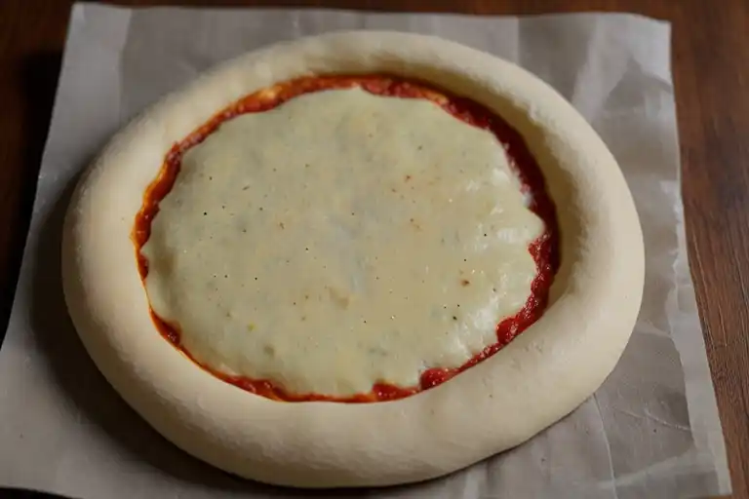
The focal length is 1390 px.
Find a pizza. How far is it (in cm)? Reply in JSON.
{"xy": [355, 261], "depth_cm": 71.4}
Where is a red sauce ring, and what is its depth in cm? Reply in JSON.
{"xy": [378, 89], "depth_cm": 79.7}
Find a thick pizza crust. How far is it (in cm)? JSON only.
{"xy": [390, 425], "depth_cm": 65.8}
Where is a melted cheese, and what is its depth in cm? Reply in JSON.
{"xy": [340, 244], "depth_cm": 72.1}
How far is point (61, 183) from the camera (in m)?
0.79
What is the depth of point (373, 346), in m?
0.68
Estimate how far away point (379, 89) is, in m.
0.80
